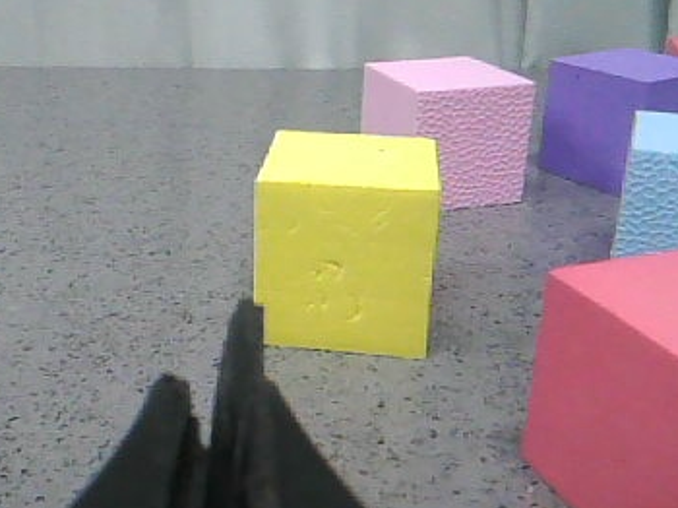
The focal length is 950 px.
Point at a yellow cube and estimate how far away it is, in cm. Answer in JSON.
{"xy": [349, 204], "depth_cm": 30.9}
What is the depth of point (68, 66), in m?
0.754
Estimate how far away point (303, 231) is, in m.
0.315
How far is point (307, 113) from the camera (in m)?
0.627
